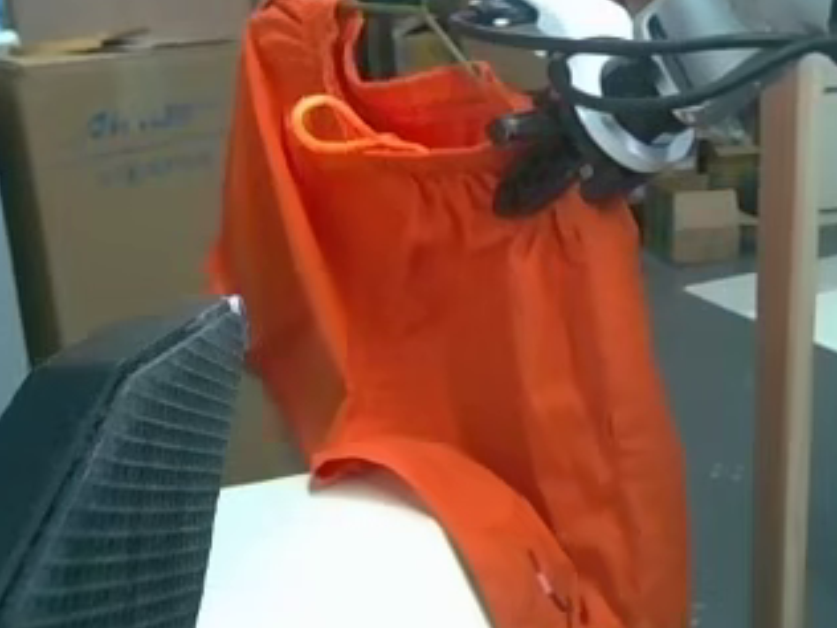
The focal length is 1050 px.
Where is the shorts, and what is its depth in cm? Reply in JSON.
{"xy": [448, 364], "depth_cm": 57.4}
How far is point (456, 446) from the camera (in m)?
0.578
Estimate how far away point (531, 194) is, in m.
0.518
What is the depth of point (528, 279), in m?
0.536
